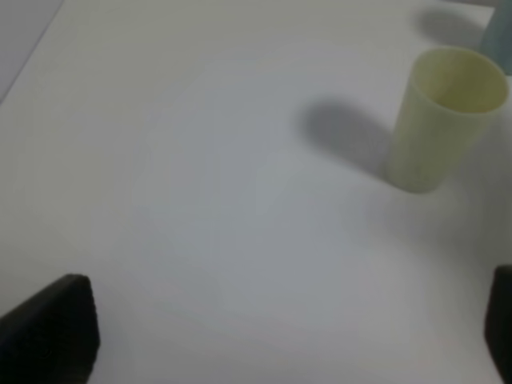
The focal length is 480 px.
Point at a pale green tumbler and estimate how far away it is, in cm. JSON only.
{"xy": [458, 90], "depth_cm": 34.4}
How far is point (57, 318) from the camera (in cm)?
9.7
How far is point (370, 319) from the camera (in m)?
0.32
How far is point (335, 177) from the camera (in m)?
0.40
